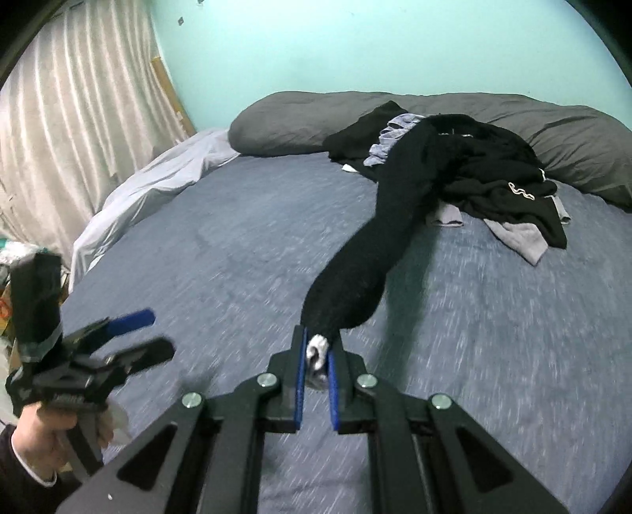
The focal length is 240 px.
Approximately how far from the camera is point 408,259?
361 mm

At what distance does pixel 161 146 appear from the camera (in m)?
1.437

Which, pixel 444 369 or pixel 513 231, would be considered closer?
pixel 444 369

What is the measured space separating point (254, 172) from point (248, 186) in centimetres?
13.4

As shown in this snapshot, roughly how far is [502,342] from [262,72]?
4.790 feet

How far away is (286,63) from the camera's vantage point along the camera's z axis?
0.865m

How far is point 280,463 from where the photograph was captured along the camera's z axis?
196 mm

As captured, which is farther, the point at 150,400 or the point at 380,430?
the point at 150,400

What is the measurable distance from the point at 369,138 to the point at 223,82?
3.946 feet

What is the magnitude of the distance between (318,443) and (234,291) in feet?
0.908

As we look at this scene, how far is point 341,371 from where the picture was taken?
0.277ft

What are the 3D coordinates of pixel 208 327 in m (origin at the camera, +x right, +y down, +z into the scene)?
(-0.168, 0.089, 0.349)

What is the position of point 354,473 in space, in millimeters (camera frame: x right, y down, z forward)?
(39, 197, 173)

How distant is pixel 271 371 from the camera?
0.292ft

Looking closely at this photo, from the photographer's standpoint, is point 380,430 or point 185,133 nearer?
point 380,430

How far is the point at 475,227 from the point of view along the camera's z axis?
14.79 inches

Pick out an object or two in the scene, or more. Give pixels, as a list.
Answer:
- long black garment (379, 222)

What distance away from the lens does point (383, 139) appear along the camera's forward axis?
0.528 meters
